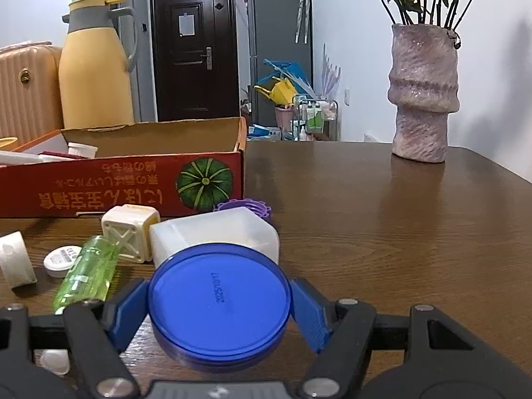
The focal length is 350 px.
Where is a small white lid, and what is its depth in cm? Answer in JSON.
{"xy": [60, 259], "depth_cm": 28.5}
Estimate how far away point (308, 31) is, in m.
2.752
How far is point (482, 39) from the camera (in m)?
0.533
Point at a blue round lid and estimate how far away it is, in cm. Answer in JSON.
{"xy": [219, 301], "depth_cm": 13.7}
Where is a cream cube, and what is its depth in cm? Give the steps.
Location: (125, 225)
Edges: (122, 259), (133, 204)
Size in pixels = sqrt((133 - 122)^2 + (259 - 204)^2) = 56 px
Actual size ≈ 4.9 cm
Depth = focal length * actual size / size in pixels = 350 * 4.9 / 56 = 30.6 cm
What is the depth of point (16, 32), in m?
2.483
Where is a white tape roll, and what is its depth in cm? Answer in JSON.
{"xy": [11, 250], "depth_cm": 23.9}
